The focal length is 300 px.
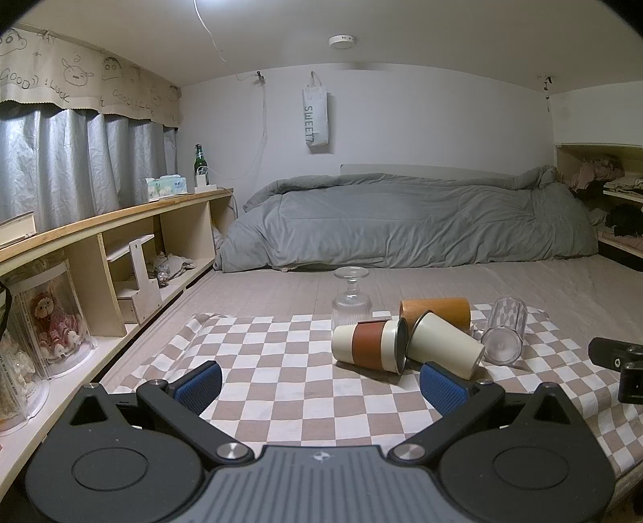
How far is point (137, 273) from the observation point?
65.5 cm

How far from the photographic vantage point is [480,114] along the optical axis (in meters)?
1.280

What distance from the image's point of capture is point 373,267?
116.6 cm

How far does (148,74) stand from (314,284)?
125.5cm

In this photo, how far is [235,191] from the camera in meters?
1.466

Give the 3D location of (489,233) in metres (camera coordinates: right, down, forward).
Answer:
(0.735, -0.262, 1.157)

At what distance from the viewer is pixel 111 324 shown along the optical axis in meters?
0.582

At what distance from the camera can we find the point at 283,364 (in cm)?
47.1

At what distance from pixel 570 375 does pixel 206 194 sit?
1.289 m

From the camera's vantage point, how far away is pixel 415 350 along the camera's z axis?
1.385ft

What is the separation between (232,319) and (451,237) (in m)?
0.957

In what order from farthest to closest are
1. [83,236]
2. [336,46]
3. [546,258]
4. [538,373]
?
[546,258] > [336,46] > [83,236] > [538,373]

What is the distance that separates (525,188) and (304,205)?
1269 millimetres

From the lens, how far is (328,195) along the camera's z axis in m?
1.285

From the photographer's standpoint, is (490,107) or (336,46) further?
(490,107)

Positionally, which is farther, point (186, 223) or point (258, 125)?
point (258, 125)

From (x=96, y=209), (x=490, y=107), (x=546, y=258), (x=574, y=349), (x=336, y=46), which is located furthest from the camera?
(x=490, y=107)

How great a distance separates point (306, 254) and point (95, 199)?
0.837m

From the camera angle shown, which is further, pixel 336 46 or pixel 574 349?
pixel 336 46

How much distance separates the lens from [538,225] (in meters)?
1.148

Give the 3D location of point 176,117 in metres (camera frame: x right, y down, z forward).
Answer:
(-0.783, -0.942, 1.269)

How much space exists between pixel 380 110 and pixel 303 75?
43.8 centimetres

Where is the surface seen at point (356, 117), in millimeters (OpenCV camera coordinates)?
(171, -888, 1326)
